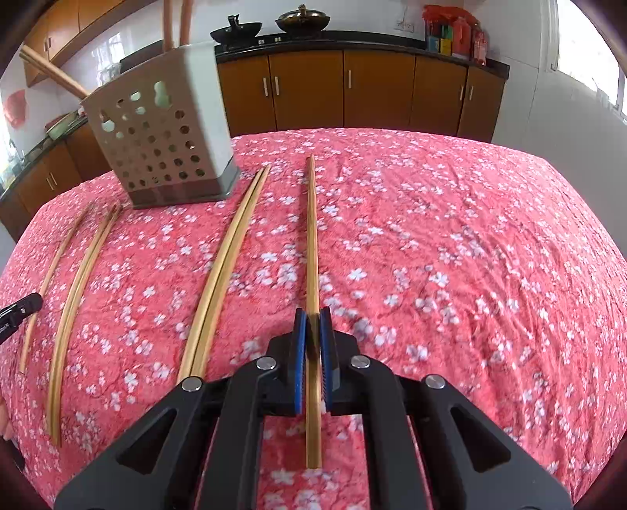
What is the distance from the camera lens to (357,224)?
0.175 meters

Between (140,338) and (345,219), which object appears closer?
(140,338)

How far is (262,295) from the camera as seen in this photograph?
13.8cm

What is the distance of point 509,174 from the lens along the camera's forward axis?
0.238 meters

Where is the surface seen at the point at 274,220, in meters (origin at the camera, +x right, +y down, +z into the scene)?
(-0.029, -0.026, 0.181)

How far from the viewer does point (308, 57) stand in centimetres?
88.6

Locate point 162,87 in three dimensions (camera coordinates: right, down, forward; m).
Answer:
(-0.107, -0.119, 0.116)

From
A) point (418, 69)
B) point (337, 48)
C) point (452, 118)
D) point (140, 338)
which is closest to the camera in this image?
point (140, 338)

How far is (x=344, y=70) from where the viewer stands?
95.0 cm

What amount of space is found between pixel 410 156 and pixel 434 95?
127.9 centimetres

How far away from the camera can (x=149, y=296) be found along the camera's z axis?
0.454 feet

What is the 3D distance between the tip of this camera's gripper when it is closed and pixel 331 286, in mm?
24

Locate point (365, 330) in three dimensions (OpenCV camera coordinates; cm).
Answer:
(2.7, 3.9, 12.0)

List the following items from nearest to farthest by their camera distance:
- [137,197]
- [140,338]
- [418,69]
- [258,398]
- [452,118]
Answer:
[258,398], [140,338], [137,197], [418,69], [452,118]

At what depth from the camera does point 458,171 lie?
0.754 ft

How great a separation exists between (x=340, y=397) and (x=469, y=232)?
166 mm

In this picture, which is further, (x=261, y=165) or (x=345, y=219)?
(x=261, y=165)

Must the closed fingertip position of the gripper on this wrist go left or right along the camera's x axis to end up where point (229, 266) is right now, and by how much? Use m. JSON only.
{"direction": "left", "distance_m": 0.054}

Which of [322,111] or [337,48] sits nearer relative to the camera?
[337,48]

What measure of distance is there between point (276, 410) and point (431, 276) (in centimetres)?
12.1

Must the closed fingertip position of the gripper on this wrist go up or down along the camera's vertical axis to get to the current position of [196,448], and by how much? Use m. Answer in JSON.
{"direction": "down", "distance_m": 0.018}

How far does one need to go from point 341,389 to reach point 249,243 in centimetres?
12.2

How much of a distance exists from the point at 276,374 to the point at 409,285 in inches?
3.82

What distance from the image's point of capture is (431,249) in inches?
6.13

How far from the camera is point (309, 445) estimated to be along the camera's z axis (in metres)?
0.083

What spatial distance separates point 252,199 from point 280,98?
44.90 inches

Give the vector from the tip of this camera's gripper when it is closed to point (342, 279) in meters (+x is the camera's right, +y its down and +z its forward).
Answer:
(0.017, -0.022, 0.014)
